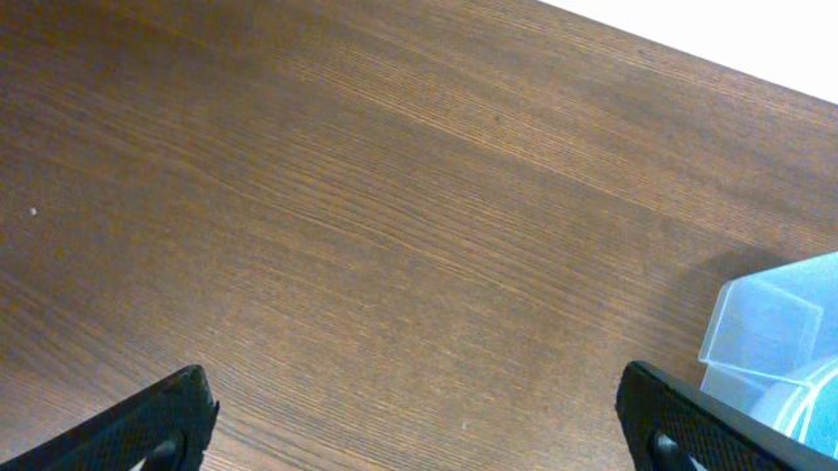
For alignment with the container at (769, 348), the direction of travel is right.
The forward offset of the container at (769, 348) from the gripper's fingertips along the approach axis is 17 cm.
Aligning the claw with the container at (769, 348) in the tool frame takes 25 cm right and 14 cm down.
